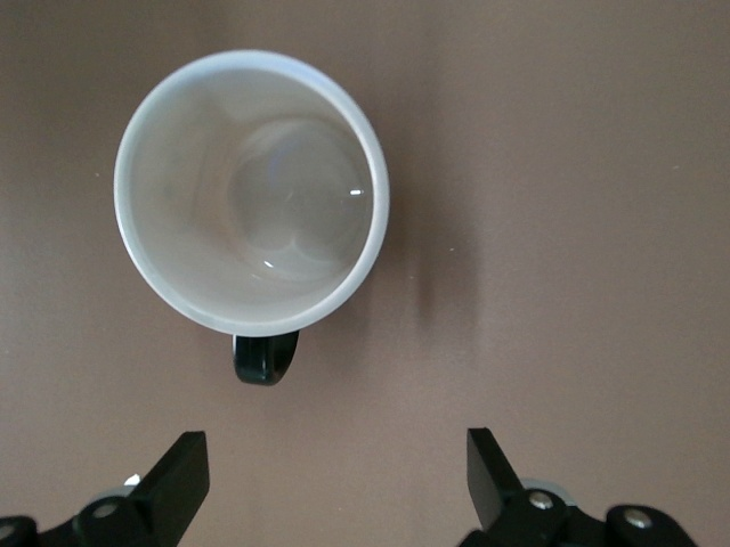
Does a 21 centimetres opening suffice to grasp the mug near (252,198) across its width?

yes

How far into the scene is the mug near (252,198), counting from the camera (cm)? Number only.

23.2

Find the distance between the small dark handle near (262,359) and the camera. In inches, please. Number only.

7.1

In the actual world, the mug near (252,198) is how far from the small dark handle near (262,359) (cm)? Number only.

9.2

